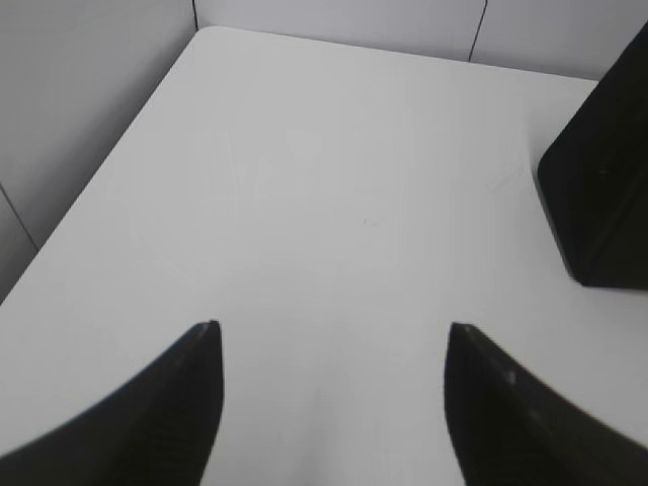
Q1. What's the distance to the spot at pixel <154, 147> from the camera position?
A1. 52.1 cm.

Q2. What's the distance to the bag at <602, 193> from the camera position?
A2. 41.9 cm.

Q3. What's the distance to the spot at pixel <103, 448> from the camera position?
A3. 6.9 cm.

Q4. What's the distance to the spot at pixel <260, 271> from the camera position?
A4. 42.6 cm.

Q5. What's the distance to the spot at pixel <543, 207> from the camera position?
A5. 50.2 cm.

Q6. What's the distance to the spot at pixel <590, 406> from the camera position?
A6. 36.8 cm.

